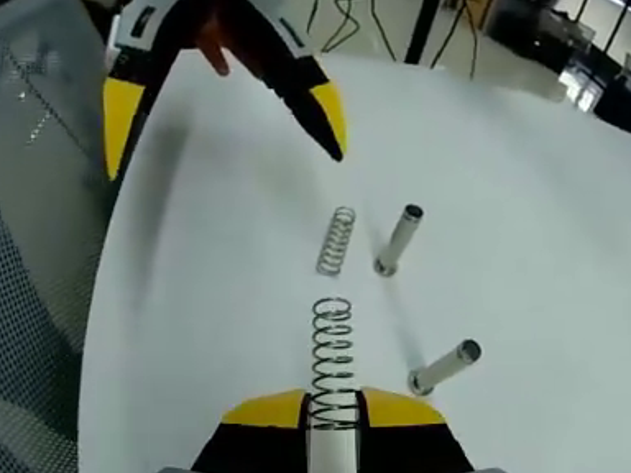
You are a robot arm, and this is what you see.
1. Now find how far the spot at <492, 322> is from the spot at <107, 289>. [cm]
roughly 26 cm
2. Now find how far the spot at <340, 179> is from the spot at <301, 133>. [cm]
roughly 7 cm
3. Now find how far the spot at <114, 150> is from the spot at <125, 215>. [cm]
roughly 11 cm
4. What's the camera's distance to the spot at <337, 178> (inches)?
11 in from the camera.
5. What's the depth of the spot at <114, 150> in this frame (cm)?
The depth is 14 cm.
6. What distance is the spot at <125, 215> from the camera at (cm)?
Close to 23 cm.
